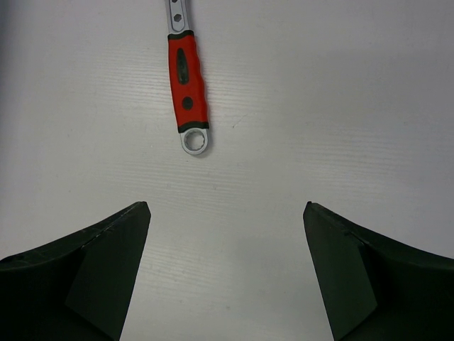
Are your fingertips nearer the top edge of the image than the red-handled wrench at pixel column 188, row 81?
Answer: No.
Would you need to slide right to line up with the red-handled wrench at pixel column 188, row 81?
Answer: no
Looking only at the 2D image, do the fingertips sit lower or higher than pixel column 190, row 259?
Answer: In the 2D image, the fingertips appear higher than pixel column 190, row 259.
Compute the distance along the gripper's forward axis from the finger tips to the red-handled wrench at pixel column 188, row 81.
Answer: 17.9 centimeters or so.
